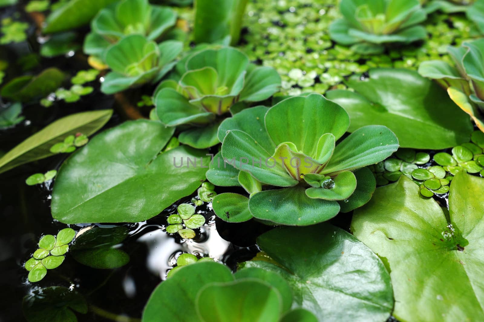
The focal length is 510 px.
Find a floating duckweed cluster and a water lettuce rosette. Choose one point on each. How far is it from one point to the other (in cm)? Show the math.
Floating duckweed cluster: pixel (49, 254), depth ≈ 25.3 cm
Water lettuce rosette: pixel (296, 162), depth ≈ 23.9 cm
Offset in the image plane ≈ 13.1 cm
Depth offset = 25.3 - 23.9 = 1.4 cm
Total distance = sqrt(offset in the image plane^2 + depth offset^2) = sqrt(13.1^2 + 1.4^2) = 13.2 cm
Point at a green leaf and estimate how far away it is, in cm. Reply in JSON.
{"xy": [125, 176], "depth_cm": 28.1}
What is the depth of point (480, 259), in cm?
22.5
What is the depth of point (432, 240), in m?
0.234
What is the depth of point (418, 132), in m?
0.282
